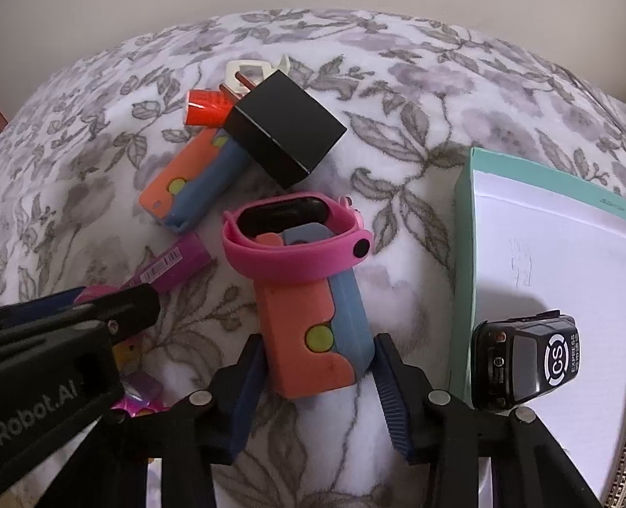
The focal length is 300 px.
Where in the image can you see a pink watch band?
(296, 242)

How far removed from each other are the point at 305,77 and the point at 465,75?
0.13 metres

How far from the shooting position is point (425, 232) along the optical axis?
0.14 meters

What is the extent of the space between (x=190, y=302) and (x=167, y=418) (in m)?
0.08

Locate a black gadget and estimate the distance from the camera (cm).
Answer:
[527, 361], 6.9 cm

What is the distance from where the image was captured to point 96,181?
188 mm

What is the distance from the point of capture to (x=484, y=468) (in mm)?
89

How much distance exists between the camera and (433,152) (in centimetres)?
16.1

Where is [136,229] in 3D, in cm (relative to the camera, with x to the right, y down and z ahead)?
(-10.9, -1.6, 16.1)

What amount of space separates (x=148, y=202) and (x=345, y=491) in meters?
0.17

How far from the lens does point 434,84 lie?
7.46 inches

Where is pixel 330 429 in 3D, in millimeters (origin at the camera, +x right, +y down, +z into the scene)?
(7, 72, 108)

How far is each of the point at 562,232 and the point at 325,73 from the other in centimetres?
19.9

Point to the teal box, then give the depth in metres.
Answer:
[461,261], 0.119 metres

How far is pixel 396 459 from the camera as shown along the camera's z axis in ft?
0.33

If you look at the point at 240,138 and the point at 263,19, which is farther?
the point at 263,19

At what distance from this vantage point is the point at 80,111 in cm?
25.7

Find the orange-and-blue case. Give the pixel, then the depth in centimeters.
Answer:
[311,329], 10.6 centimeters

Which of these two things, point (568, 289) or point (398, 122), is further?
point (398, 122)

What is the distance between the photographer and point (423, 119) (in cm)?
17.0
